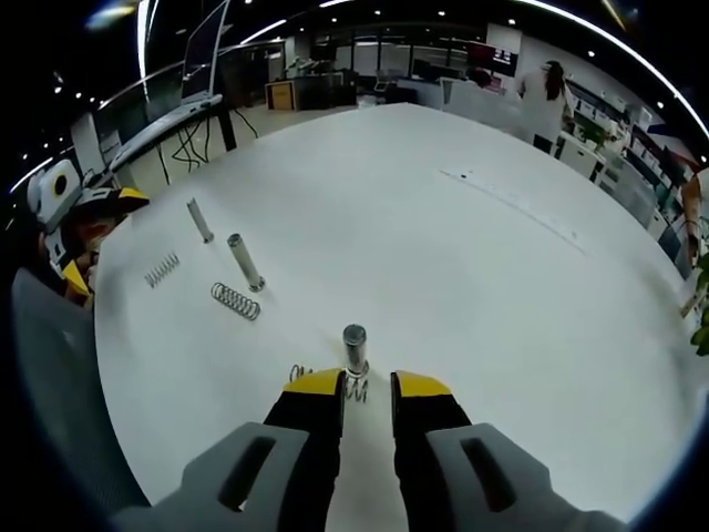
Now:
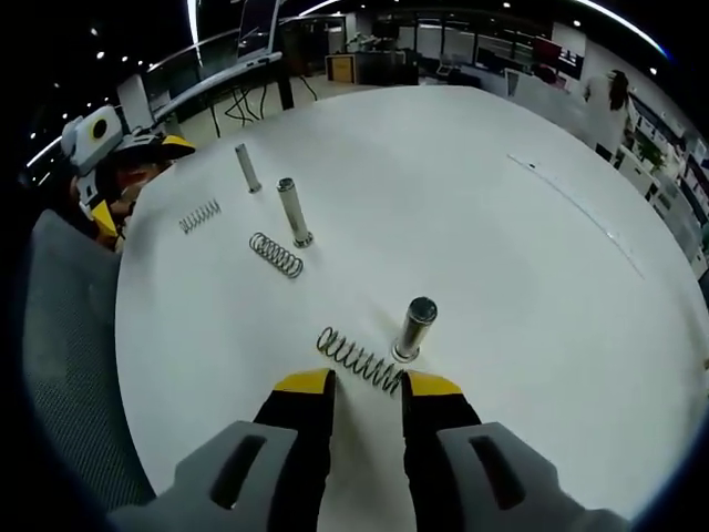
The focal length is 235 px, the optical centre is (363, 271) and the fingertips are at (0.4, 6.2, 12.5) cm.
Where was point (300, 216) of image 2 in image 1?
[251, 264]
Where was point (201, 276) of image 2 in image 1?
[172, 328]
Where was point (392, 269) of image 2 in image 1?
[337, 300]
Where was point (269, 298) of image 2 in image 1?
[235, 341]
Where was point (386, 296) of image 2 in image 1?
[334, 323]
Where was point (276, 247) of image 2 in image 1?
[234, 294]
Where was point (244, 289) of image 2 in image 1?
[212, 336]
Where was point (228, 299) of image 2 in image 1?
[200, 346]
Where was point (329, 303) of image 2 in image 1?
[287, 339]
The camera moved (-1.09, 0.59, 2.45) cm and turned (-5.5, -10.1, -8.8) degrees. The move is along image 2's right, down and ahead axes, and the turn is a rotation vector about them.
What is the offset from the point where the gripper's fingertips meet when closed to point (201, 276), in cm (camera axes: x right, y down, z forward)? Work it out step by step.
In image 1: (172, 328)
Lens distortion: too large to triangulate
Depth by eye ≈ 17.4 cm
Right of the camera ≈ -14.5 cm
Down from the camera ≈ 0.5 cm
Offset = (right, down, depth) - fingertips = (-14.5, 0.5, 17.4) - (0.4, 6.2, 12.5) = (-14.9, -5.7, 4.9) cm
If I closed now, would that point be between the fingertips? no
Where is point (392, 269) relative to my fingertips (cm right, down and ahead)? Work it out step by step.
In image 1: (337, 300)
Lens distortion: small
With the camera's turn undone = (337, 300) rotated by (5.5, 10.1, 8.8) degrees = (376, 276)
Parallax in x = 376 - 392 = -16 px
Pixels from centre = 376 - 363 = 13 px
Depth = (focal length × move right - pixels from centre × move ahead) / parallax = (235 × (-1.09) - 13 × 2.45) / (-16) = (-256.15 - 31.85) / (-16) = -288 / (-16) = 18.0 cm
Right of the camera = (x - centre x) × depth / focal length = (392 - 363) × 18.0 / 235 = 2.2 cm
Down from the camera = (y - centre y) × depth / focal length = (269 - 271) × 18.0 / 235 = -0.2 cm
Offset = (right, down, depth) - fingertips = (2.2, -0.2, 18.0) - (0.4, 6.2, 12.5) = (1.8, -6.4, 5.5) cm
If I closed now, would that point be between the fingertips? no
